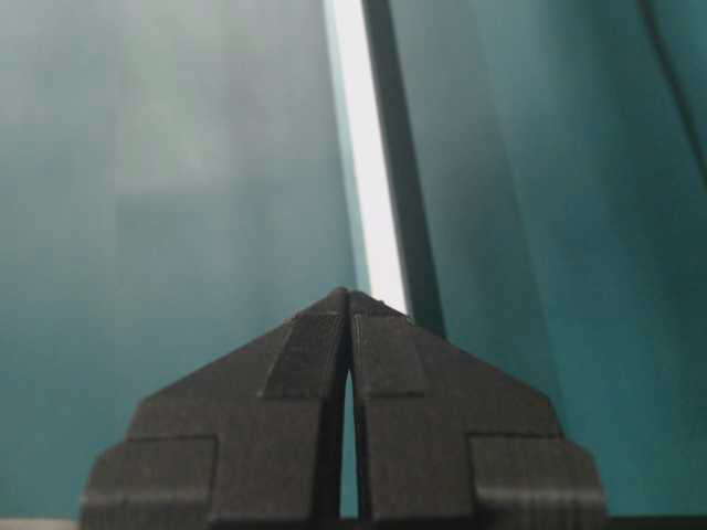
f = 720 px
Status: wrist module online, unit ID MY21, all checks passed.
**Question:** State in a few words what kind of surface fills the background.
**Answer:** A smooth, blurry teal surface

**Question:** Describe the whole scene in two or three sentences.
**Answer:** Two dark, blocky gripper fingers meet at a point in the lower middle of the view. Behind them is a blurry, smooth teal background crossed by a bright white strip with a dark band along its right side. A thin dark line also runs through the upper right corner.

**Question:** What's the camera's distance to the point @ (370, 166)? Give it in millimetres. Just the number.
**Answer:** 419

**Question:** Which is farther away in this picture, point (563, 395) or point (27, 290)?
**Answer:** point (27, 290)

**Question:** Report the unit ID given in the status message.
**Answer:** Unit ID MY21

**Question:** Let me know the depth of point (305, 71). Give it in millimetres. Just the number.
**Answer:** 456

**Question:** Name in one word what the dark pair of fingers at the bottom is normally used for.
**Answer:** Gripping

